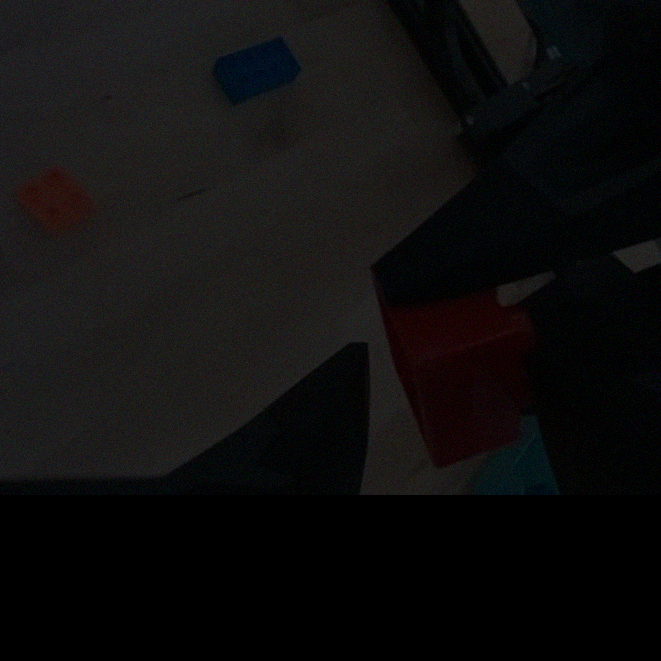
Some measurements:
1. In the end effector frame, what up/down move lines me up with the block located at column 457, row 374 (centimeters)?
up 0.5 cm
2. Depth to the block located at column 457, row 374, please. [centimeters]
10.0 cm
